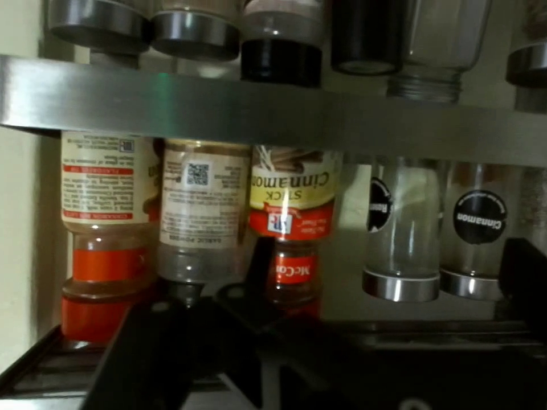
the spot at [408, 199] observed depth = 8 in
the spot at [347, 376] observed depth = 3 in
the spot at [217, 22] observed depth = 8 in
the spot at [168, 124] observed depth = 6 in
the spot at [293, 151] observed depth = 7 in
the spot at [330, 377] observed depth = 3 in
